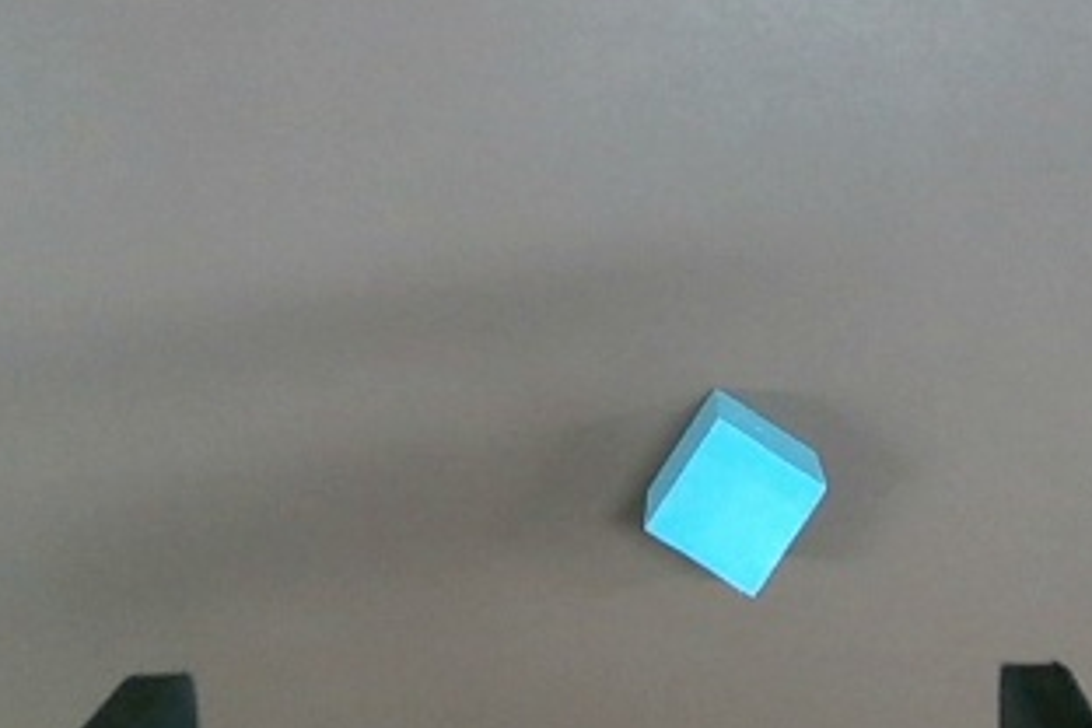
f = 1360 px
I'd like to know the width of the light blue cube @ (736,491).
[A] 6.5 centimetres
[B] 2.1 centimetres
[C] 3.7 centimetres
[D] 11.3 centimetres
Answer: [A] 6.5 centimetres
What's the camera depth reading for the light blue cube @ (736,491)?
[A] 59.9 centimetres
[B] 13.1 centimetres
[C] 28.0 centimetres
Answer: [A] 59.9 centimetres
